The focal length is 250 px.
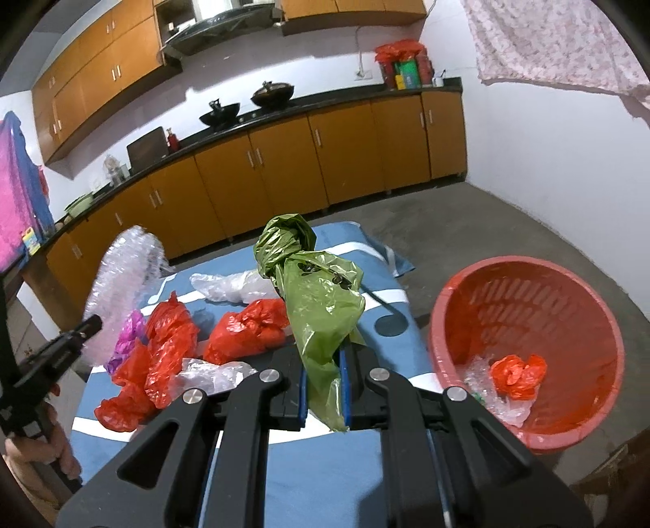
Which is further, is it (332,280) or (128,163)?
(128,163)

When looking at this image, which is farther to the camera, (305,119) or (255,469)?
(305,119)

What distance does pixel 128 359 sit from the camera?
223 millimetres

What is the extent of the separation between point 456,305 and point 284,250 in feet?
0.838

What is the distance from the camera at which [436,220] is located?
137.7cm

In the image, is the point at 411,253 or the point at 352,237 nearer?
the point at 352,237

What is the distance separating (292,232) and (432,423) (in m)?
0.117

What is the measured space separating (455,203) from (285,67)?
1.667m

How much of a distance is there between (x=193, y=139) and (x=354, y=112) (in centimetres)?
132.1

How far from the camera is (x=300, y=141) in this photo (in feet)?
4.644

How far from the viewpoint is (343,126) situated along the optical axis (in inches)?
55.16

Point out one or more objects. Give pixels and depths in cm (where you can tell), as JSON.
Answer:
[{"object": "crumpled green plastic bag", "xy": [317, 293], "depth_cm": 10.6}, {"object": "red basket", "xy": [569, 426]}, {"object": "red bag", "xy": [518, 372], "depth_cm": 27.7}]

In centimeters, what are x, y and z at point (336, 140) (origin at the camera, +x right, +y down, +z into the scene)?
(7.2, -77.9, 144.8)

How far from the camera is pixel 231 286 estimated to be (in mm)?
343

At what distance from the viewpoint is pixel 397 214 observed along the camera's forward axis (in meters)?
1.535

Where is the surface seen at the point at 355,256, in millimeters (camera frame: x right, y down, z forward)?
(47, -12, 388)

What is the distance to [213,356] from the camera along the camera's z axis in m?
0.242

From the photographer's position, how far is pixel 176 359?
228 millimetres
